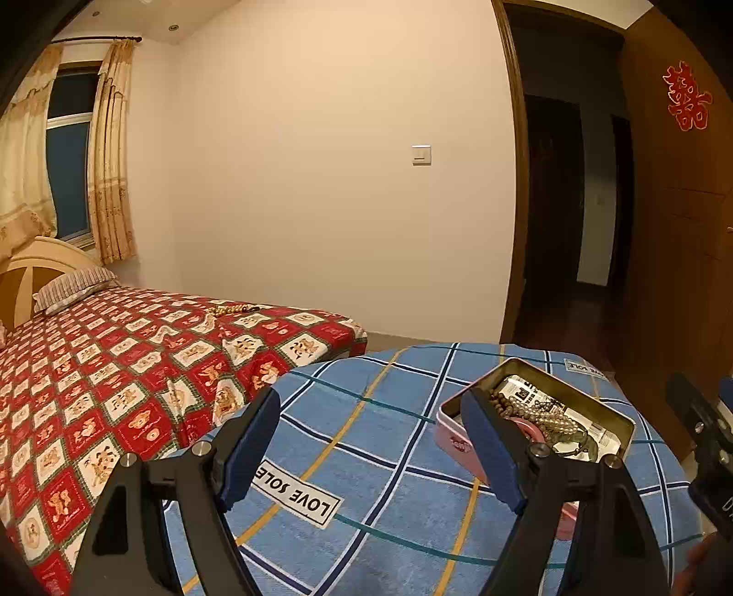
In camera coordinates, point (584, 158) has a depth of 1.85 meters.
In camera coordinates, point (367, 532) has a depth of 0.19 meters.
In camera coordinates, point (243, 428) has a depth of 0.08 meters.
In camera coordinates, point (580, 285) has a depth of 2.38 meters.
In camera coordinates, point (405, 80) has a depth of 0.98 meters.
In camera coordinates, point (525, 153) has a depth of 0.96 meters.
